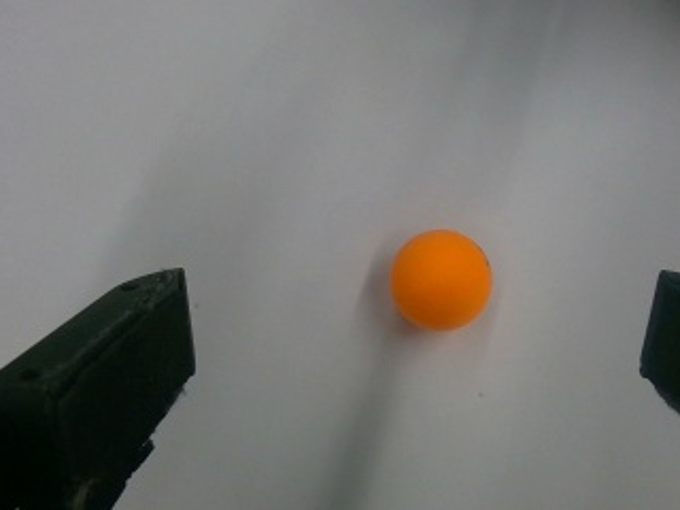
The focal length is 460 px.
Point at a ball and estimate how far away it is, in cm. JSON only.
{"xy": [440, 279], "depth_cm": 17.1}
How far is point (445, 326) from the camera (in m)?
0.18
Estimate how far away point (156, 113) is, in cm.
23.2
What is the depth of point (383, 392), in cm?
19.4
